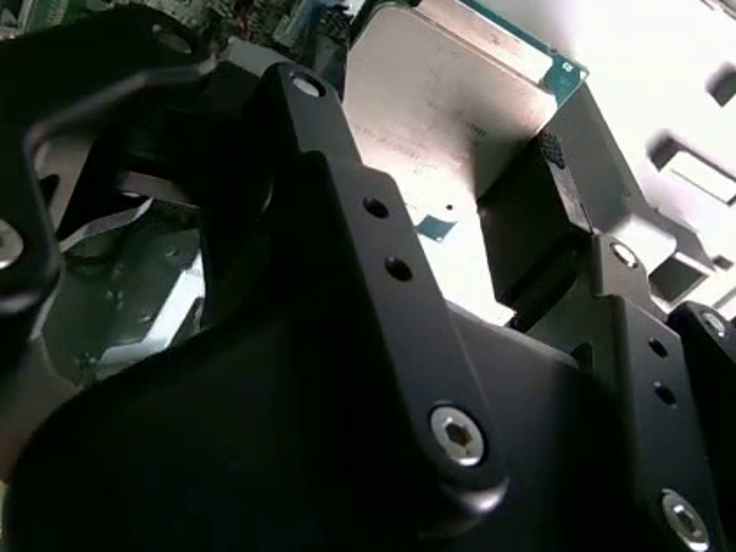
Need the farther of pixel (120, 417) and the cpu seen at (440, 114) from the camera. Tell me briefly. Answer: The cpu seen at (440, 114) lies farther out.
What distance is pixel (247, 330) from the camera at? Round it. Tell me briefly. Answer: Maybe 8 cm.
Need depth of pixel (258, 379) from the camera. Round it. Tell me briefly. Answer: 7 cm.
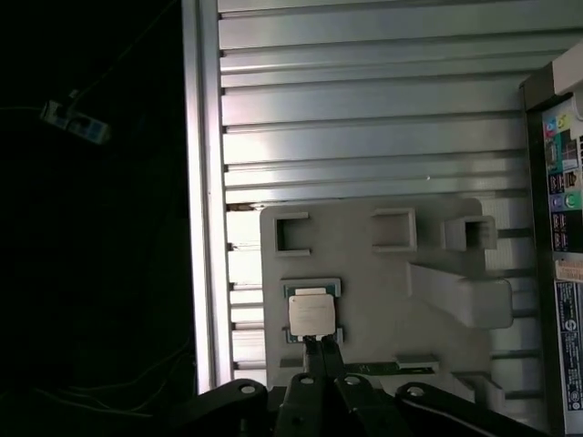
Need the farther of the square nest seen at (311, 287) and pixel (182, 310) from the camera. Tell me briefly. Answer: Pixel (182, 310) lies farther out.
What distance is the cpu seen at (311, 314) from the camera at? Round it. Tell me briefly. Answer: Maybe 34 cm.
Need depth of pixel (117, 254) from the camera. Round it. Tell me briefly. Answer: 120 cm.
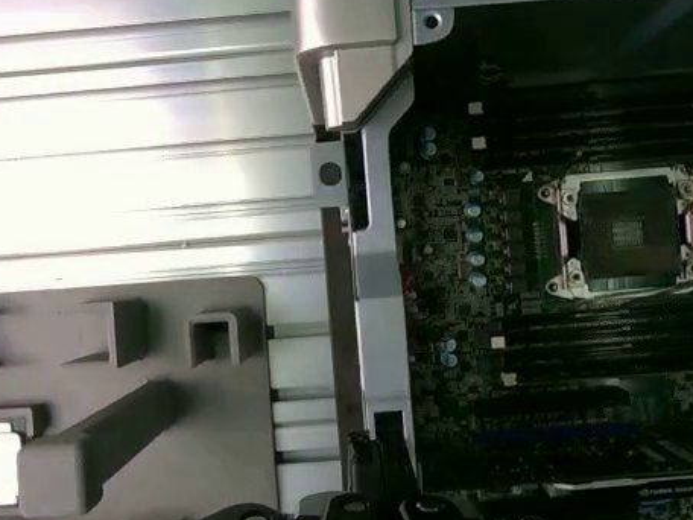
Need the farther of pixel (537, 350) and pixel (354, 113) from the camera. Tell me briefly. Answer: Pixel (537, 350) lies farther out.
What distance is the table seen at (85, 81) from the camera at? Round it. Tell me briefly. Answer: Maybe 38 cm.
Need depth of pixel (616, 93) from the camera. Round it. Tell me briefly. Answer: 36 cm.
